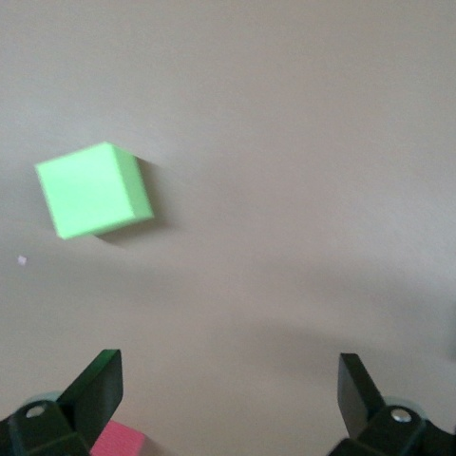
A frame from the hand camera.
Suppose the image is mirrored so that its top and bottom trade places. Is the pink block seen at (x=119, y=441) then on the left or right side? -> left
If the robot was trying to centre the skewed green block seen at (x=93, y=189), did its aim overshoot to the left? -> no
